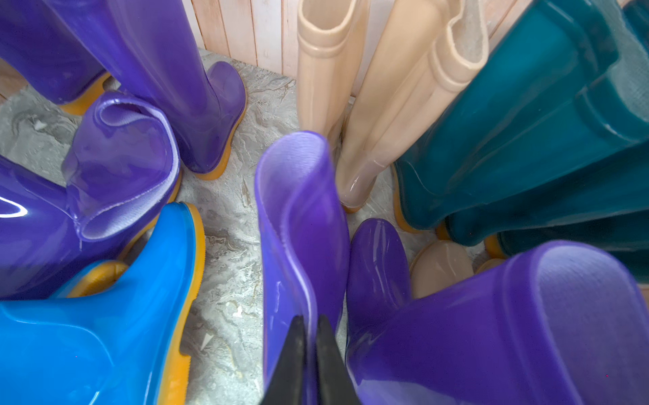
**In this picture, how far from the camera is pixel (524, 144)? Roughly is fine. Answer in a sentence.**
In this image, the depth of pixel (524, 144) is roughly 19 centimeters.

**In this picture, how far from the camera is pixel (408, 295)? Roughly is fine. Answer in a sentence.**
In this image, the depth of pixel (408, 295) is roughly 29 centimeters.

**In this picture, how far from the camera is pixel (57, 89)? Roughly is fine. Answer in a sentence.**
In this image, the depth of pixel (57, 89) is roughly 39 centimeters.

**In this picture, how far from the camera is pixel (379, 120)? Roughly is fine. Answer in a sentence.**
In this image, the depth of pixel (379, 120) is roughly 23 centimeters.

